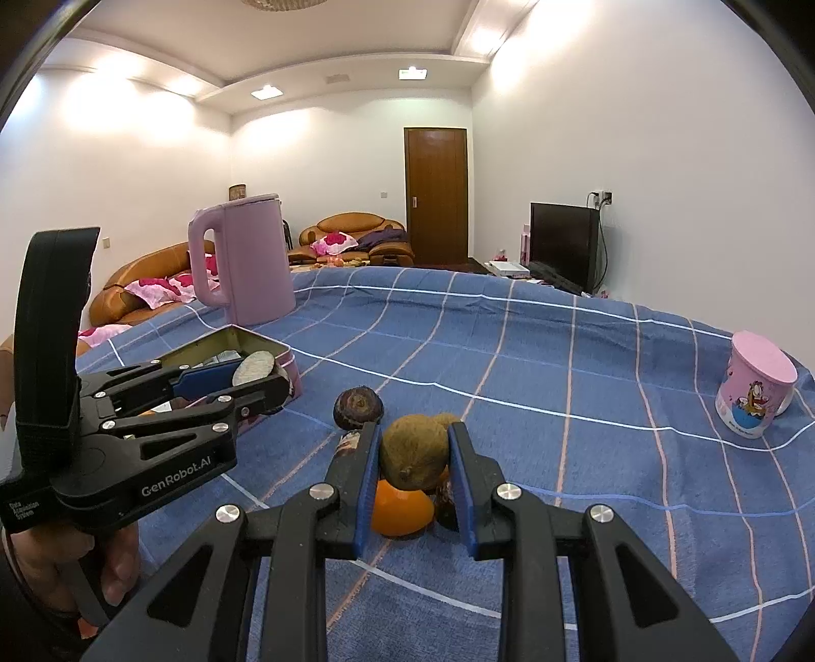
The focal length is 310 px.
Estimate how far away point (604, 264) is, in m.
1.390
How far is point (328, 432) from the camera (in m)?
0.245
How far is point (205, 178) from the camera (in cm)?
293.3
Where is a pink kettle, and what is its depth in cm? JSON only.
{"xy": [255, 293], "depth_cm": 46.9}
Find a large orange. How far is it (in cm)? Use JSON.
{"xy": [400, 513], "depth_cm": 15.2}
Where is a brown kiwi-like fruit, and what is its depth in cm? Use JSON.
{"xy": [414, 449], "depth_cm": 10.6}
